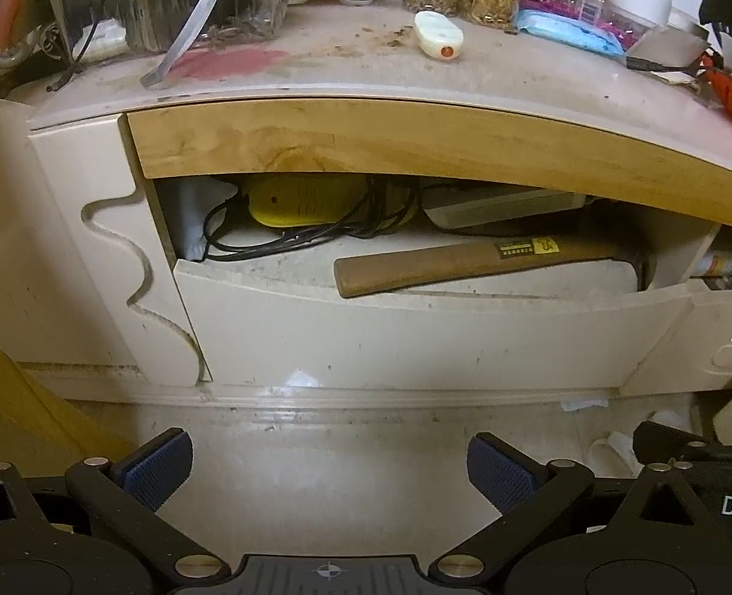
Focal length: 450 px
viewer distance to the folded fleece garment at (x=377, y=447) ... No folded fleece garment in this image
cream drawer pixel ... (x=391, y=336)
